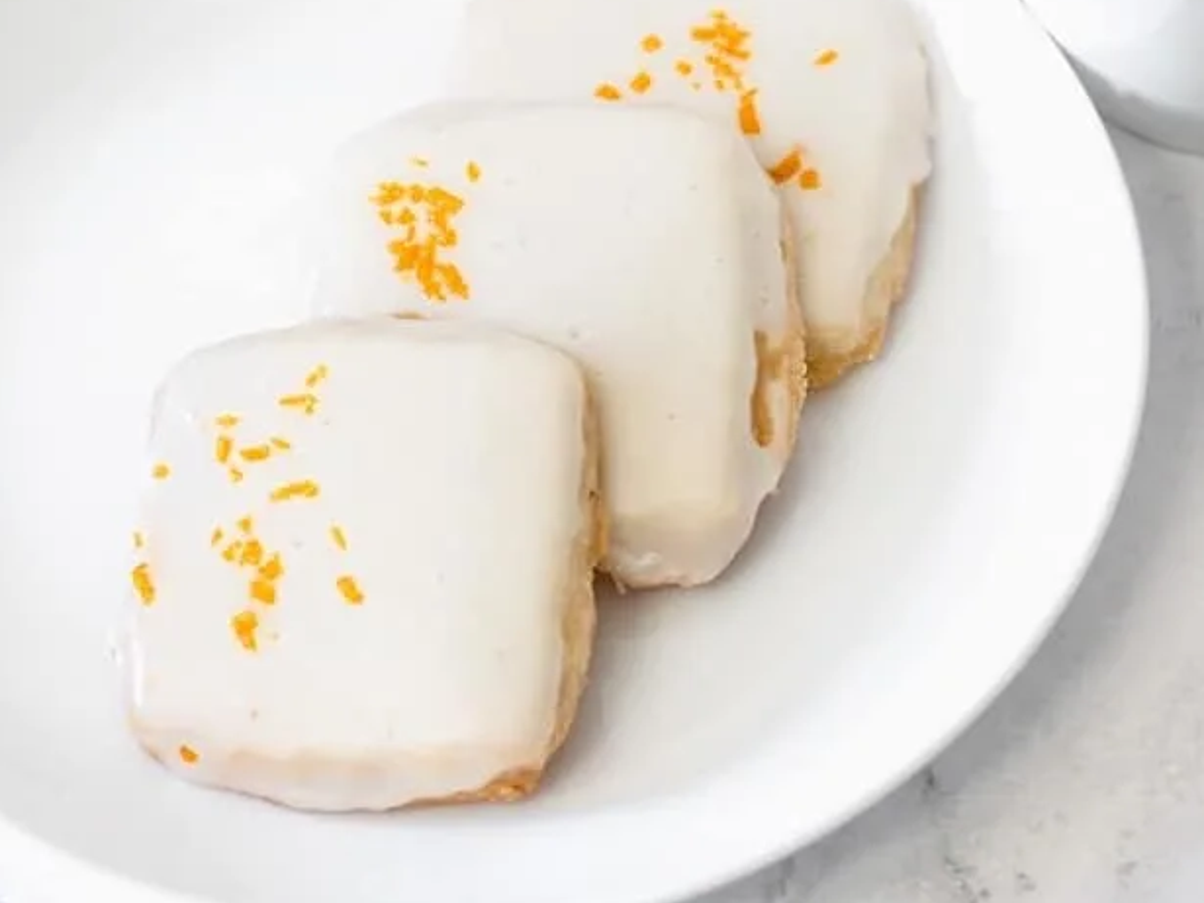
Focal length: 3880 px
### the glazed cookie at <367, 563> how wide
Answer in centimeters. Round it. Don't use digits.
seven centimetres

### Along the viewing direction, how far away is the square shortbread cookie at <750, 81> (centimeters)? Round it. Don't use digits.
fifty-eight centimetres

